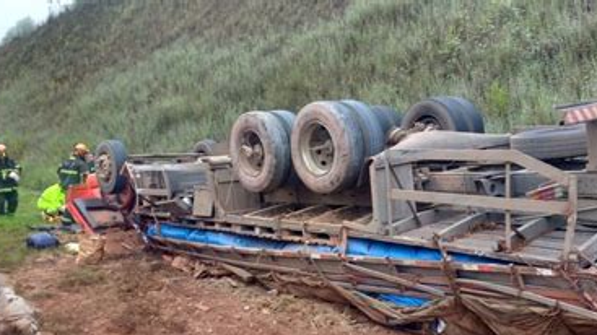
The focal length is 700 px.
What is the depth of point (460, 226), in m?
4.973
